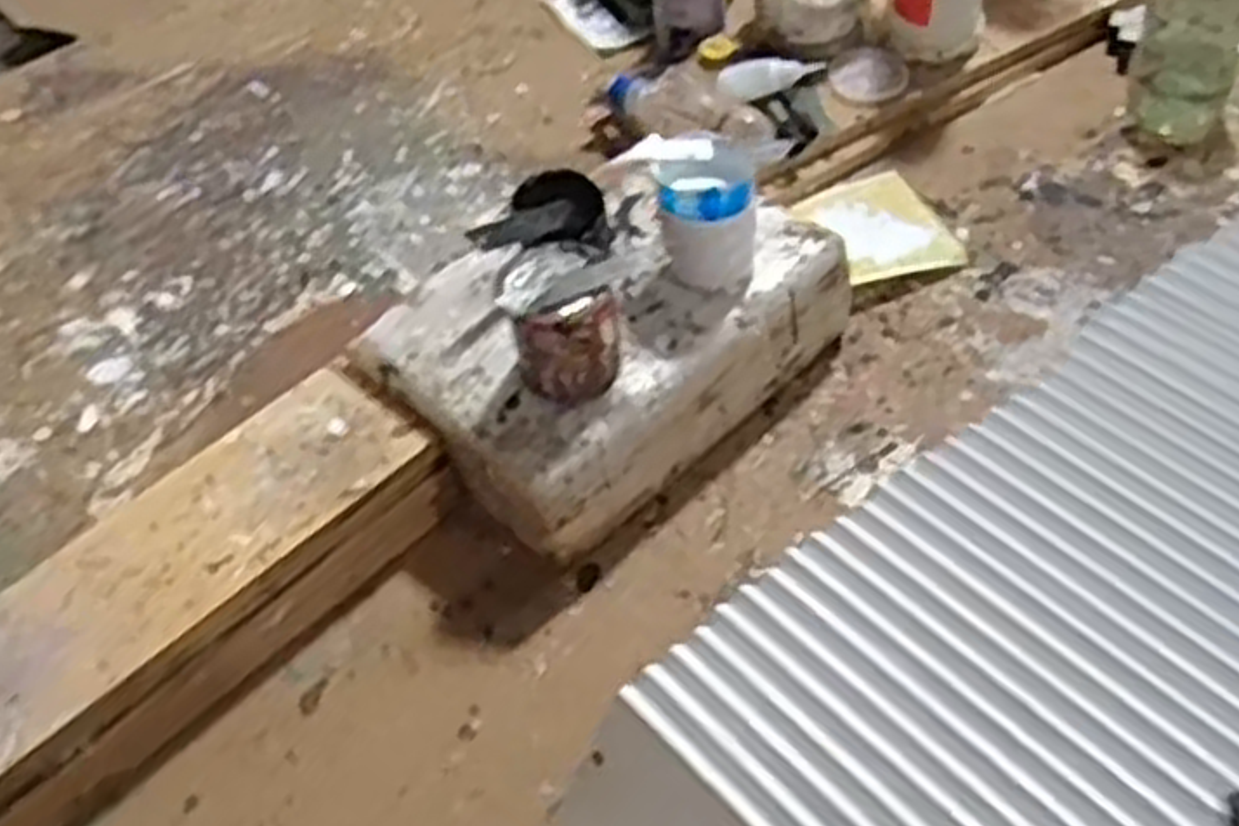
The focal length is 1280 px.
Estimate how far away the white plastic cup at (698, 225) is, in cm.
81.2
